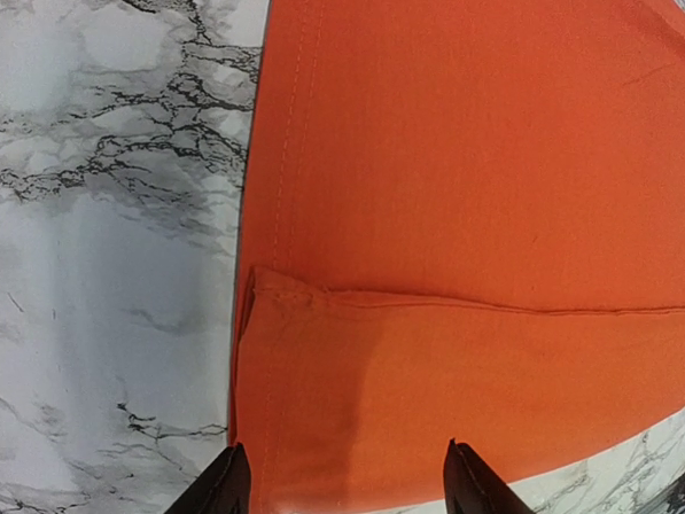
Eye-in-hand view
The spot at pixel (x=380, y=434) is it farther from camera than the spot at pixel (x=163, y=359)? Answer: yep
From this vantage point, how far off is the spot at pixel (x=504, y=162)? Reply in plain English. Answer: Somewhere near 0.146 m.
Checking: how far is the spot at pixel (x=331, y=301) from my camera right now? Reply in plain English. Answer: That's 0.134 m.
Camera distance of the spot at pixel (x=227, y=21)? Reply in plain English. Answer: Around 0.110 m.
